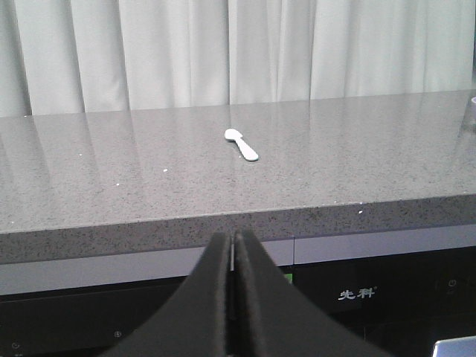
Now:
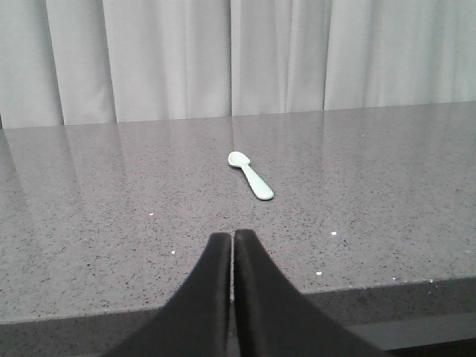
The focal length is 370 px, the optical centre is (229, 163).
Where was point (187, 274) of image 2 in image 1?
[192, 201]
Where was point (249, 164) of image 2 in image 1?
[241, 138]
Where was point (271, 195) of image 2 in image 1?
[257, 157]
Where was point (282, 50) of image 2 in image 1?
[273, 48]
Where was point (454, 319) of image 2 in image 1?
[382, 234]
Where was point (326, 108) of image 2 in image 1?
[312, 98]
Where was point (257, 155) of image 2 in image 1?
[249, 132]
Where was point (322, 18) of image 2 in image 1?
[307, 19]
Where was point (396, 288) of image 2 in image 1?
[335, 207]
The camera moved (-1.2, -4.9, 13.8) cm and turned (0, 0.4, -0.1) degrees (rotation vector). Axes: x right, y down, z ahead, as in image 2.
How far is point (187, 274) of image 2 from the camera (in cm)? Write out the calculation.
In image 1: (192, 201)
Lens distortion: small
With the camera's turn undone = (192, 201) rotated by (0, -0.4, 0.1) degrees = (189, 201)
Parallax in y = 201 − 274 = -73 px
Pixels from centre = 201 − 163 = 38 px
Depth = (focal length × move down − pixels from centre × move ahead) ÷ parallax = (370 × (-4.9) − 38 × 13.8) ÷ (-73) = (-1813 − 524.4) ÷ (-73) = -2337.4 ÷ (-73) = 32.0 cm
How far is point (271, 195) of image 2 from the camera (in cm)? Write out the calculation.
In image 1: (257, 157)
Lens distortion: small
With the camera's turn undone = (257, 157) rotated by (0, -0.4, 0.1) degrees = (254, 157)
Parallax in y = 157 − 195 = -38 px
Pixels from centre = 157 − 163 = -6 px
Depth = (focal length × move down − pixels from centre × move ahead) ÷ parallax = (370 × (-4.9) − (-6) × 13.8) ÷ (-38) = (-1813 − (-82.8)) ÷ (-38) = -1730.2 ÷ (-38) = 45.5 cm
